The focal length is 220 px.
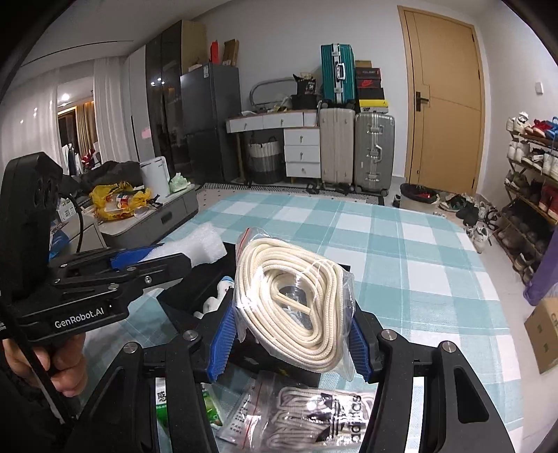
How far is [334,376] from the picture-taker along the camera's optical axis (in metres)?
0.185

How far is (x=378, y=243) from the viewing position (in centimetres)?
38.8

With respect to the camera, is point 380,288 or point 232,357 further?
point 380,288

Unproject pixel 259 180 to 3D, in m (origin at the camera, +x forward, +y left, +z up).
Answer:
(2.158, 0.314, 0.633)

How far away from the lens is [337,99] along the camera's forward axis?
4.925 ft

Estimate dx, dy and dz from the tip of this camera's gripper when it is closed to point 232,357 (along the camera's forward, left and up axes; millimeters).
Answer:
(58, 58, -80)

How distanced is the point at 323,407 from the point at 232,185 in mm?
2318

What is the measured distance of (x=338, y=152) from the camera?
1.734 m

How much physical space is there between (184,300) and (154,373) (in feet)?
0.592

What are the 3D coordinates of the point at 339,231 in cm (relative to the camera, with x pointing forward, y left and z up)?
(42.9, -10.1, 2.0)

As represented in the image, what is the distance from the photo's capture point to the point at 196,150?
7.182 feet

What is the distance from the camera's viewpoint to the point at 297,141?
1.818m

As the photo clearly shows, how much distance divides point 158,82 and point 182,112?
743 millimetres

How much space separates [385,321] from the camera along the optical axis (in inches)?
9.33

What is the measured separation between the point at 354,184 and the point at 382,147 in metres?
0.445

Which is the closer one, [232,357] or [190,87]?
[232,357]

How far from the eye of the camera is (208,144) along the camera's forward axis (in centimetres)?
208.6

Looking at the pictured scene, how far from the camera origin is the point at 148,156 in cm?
257.7

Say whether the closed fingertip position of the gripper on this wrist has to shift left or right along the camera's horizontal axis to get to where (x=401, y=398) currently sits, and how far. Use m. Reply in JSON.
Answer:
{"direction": "right", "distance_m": 0.033}

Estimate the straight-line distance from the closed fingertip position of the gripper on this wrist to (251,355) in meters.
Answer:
0.079

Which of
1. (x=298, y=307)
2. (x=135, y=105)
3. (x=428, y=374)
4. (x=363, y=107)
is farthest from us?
(x=135, y=105)

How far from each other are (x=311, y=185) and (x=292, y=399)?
1.967 metres

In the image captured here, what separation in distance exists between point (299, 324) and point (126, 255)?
155 millimetres

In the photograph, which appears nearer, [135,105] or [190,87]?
[190,87]

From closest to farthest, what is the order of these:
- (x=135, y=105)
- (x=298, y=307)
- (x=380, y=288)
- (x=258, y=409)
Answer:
1. (x=298, y=307)
2. (x=258, y=409)
3. (x=380, y=288)
4. (x=135, y=105)

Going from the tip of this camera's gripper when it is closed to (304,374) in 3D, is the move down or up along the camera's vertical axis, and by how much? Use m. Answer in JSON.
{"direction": "down", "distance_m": 0.072}

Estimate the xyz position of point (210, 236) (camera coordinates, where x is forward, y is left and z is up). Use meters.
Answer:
(0.164, 0.064, 0.004)
